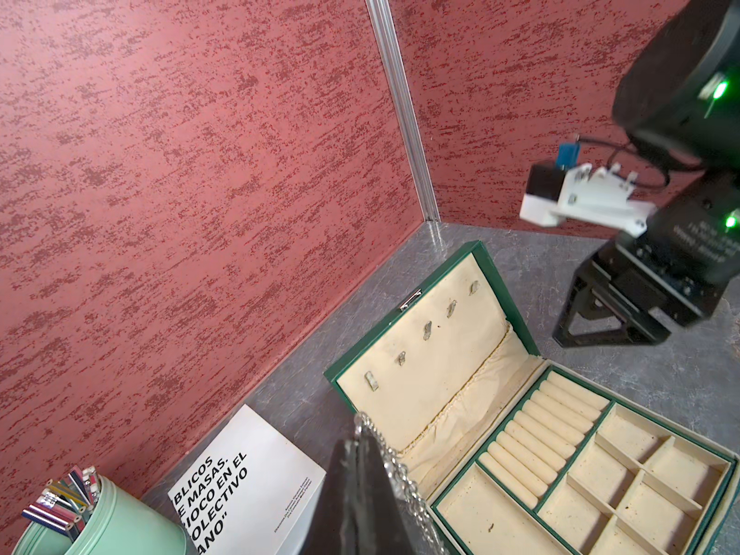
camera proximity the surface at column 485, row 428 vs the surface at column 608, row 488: surface at column 608, row 488
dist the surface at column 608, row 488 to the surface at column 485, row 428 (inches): 4.5
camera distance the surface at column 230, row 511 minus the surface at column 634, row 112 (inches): 8.9
